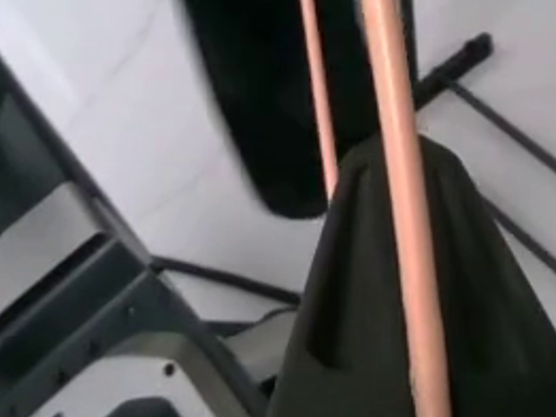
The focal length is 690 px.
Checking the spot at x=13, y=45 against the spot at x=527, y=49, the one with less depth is the spot at x=527, y=49.
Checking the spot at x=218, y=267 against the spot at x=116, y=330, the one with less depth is the spot at x=116, y=330.
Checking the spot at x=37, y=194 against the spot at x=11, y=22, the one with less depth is the spot at x=37, y=194.
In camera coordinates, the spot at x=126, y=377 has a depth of 1.4 feet.
